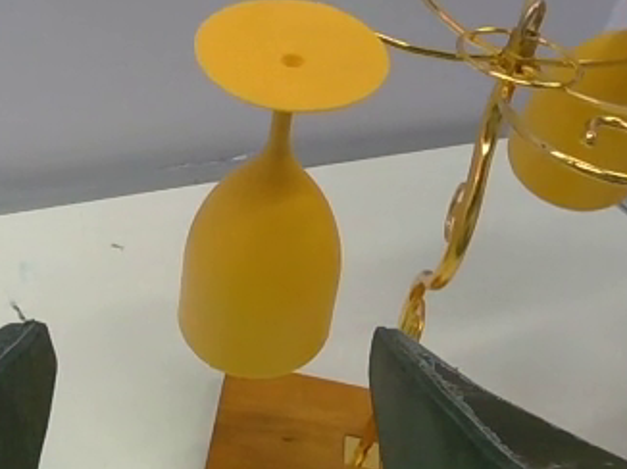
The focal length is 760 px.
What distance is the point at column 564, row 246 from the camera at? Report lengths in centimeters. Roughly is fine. approximately 82 cm
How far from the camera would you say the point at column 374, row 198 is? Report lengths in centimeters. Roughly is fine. approximately 82 cm
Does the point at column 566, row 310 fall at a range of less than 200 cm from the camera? yes
